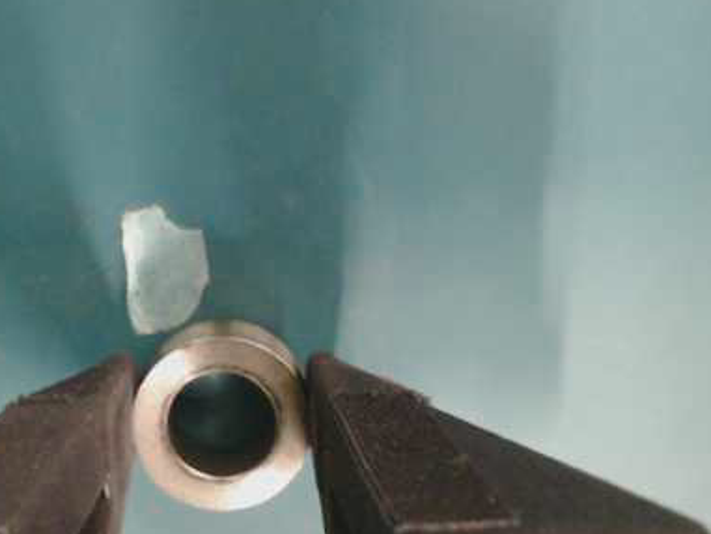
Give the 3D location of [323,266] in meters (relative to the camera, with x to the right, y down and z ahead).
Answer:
(-0.005, 0.000, 0.169)

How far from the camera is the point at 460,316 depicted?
17.3cm

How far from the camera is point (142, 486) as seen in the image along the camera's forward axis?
173 millimetres

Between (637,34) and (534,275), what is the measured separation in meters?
0.04

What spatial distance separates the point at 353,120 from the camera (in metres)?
0.17

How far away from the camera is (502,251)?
0.564 feet

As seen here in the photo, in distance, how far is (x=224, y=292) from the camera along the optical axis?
0.17 metres

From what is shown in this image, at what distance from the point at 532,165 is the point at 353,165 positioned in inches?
0.99

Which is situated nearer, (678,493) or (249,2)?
(249,2)

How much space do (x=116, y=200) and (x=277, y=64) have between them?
0.03 m

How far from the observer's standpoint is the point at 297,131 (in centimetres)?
16.5

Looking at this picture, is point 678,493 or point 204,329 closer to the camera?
point 204,329

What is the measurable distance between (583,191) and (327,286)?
3.8cm

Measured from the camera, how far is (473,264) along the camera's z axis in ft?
0.56

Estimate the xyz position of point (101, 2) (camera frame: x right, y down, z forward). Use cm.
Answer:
(-3.4, -3.5, 15.9)

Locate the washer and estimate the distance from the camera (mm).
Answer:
(221, 415), 169 mm

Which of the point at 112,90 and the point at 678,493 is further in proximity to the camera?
the point at 678,493

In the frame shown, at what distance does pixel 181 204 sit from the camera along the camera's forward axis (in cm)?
16.5
